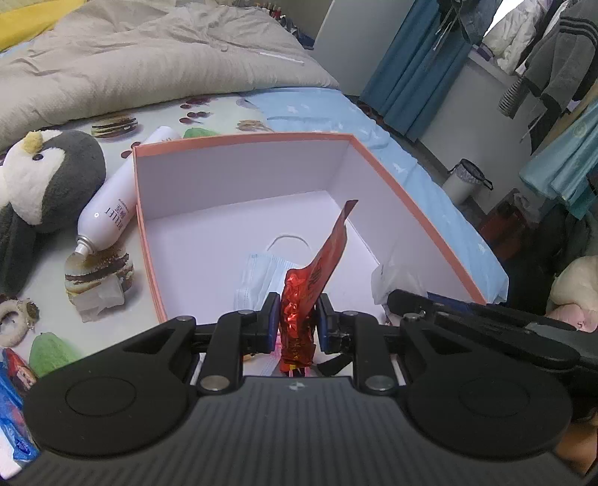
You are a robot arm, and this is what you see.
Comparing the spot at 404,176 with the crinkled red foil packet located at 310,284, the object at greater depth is the spot at 404,176.
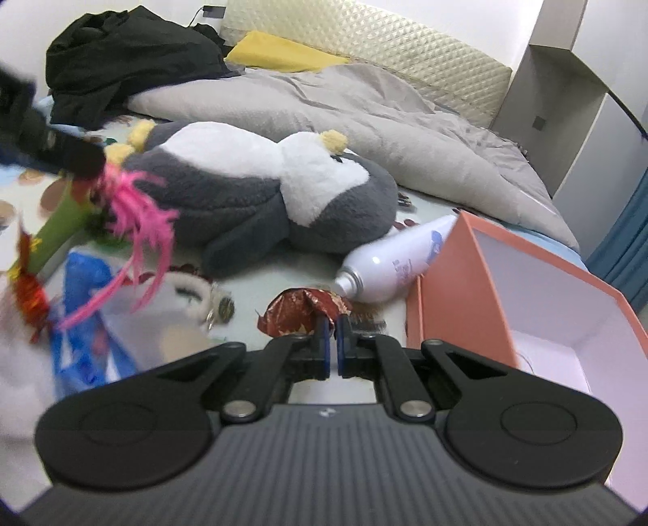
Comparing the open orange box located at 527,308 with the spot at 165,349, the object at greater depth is the open orange box located at 527,308.
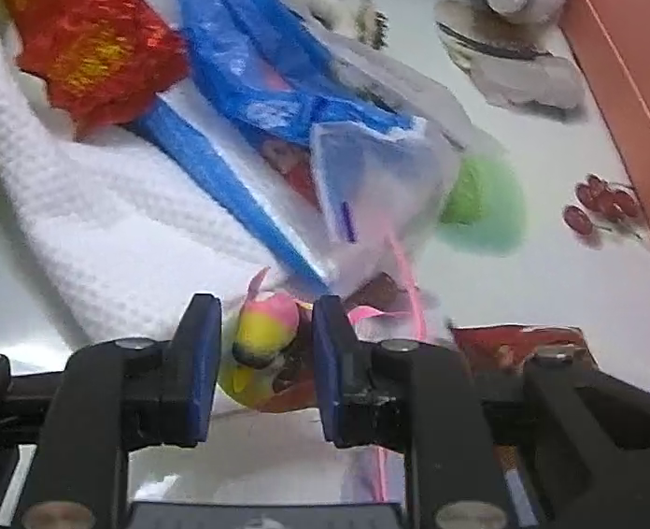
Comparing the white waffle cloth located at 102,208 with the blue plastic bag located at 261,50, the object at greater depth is the blue plastic bag.
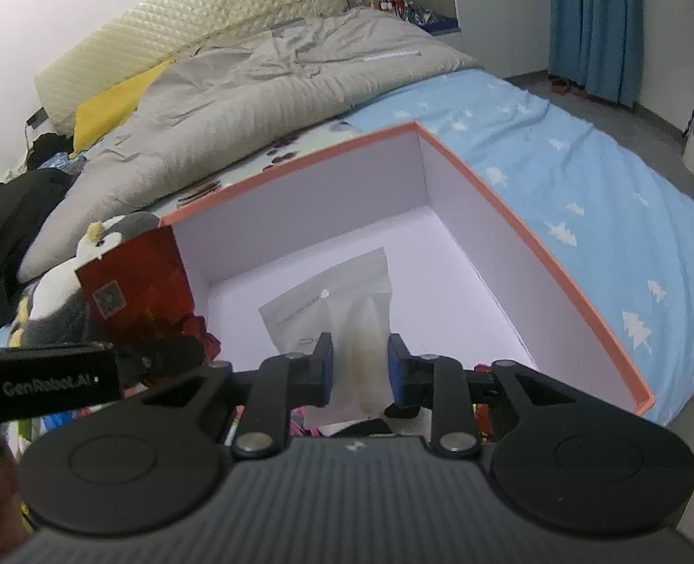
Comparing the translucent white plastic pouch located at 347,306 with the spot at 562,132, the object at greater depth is the spot at 562,132.
